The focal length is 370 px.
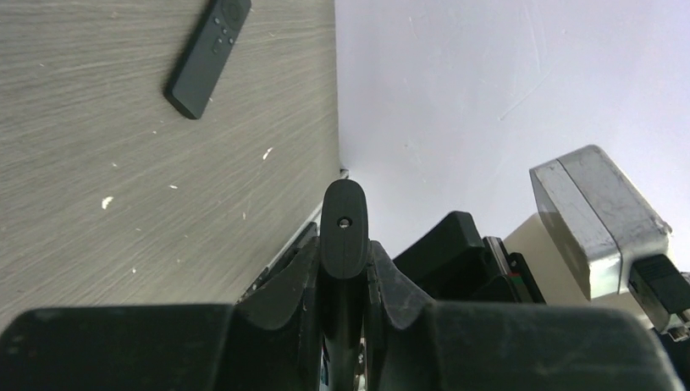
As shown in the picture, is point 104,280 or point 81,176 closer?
point 81,176

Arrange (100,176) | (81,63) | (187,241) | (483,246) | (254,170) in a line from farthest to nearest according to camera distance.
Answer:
1. (254,170)
2. (187,241)
3. (100,176)
4. (81,63)
5. (483,246)

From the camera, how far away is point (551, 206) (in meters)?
0.124

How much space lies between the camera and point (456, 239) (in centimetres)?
16.8

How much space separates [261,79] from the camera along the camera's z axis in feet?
1.449

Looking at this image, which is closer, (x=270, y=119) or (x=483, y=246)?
(x=483, y=246)

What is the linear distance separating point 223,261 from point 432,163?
0.482 metres

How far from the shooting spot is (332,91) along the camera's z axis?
679 millimetres

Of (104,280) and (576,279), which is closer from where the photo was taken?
(576,279)

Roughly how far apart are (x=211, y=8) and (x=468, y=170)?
55.6 centimetres

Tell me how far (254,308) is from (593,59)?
70.8 cm

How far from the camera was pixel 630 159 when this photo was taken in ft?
2.087

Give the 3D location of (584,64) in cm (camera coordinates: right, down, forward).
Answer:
(39.5, -21.6, 59.5)

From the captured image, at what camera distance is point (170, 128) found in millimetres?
314

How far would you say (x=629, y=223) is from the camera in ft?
0.350

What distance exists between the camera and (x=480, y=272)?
169 mm

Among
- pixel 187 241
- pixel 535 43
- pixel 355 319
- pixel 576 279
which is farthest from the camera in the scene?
pixel 535 43

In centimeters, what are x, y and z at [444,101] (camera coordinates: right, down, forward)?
(18.7, -17.7, 68.4)

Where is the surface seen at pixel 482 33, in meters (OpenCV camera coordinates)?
(0.233, -0.276, 0.617)

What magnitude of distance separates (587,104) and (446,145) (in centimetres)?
24.5

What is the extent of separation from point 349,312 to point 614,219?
0.278 feet

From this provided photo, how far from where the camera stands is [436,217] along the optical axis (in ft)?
2.606

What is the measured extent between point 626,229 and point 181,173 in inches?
12.77
